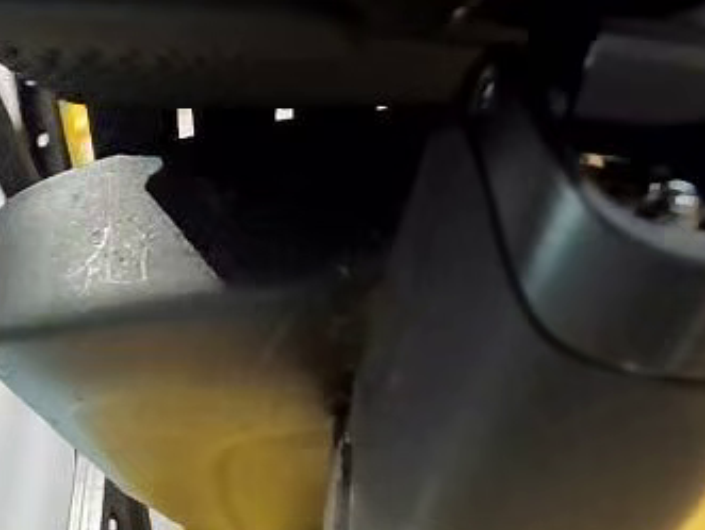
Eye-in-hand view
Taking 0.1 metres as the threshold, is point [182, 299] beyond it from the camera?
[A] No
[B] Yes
[A]
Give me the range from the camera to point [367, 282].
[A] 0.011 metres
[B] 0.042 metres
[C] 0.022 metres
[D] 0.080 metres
[D]
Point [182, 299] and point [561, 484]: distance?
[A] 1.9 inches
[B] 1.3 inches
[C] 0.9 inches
[A]
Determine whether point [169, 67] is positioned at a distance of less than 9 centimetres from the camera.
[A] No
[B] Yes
[B]
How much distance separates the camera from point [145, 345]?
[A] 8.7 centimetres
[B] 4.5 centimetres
[A]
